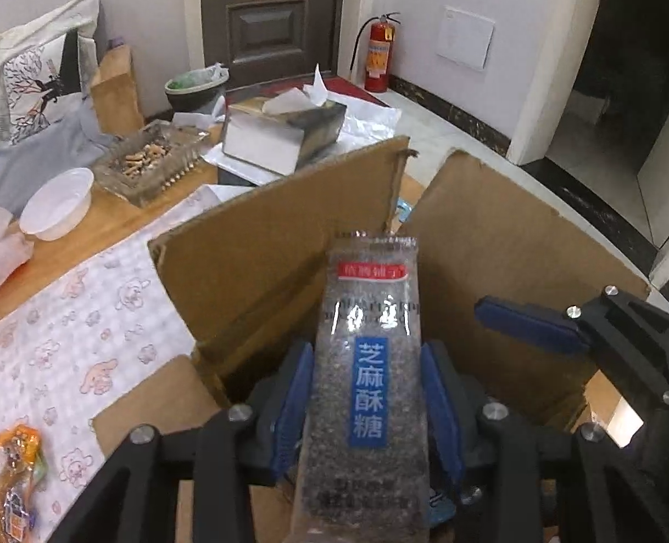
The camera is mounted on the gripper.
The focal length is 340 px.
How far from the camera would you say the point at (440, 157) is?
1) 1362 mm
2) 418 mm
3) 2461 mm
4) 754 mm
1
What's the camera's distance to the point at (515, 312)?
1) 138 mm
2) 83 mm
1
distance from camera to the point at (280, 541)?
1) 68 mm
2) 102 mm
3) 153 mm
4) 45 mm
2
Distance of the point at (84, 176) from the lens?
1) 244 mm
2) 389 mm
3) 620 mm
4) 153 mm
2
